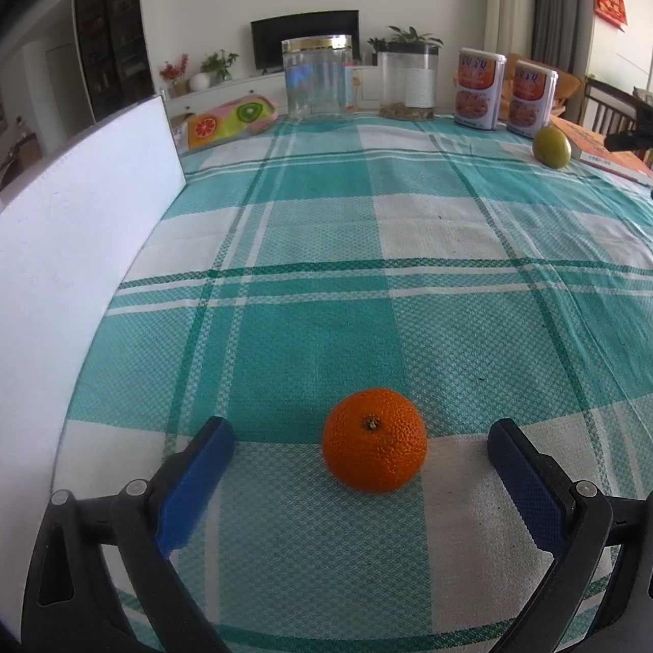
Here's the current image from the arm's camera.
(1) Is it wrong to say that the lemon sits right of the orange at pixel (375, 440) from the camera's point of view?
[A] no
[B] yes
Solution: A
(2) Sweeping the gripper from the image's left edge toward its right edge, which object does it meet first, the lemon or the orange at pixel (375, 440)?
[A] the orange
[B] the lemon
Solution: A
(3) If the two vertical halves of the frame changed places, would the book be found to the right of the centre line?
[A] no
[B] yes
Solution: A
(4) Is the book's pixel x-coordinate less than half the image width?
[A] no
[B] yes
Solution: A
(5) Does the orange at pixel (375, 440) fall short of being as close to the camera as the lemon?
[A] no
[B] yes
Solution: A
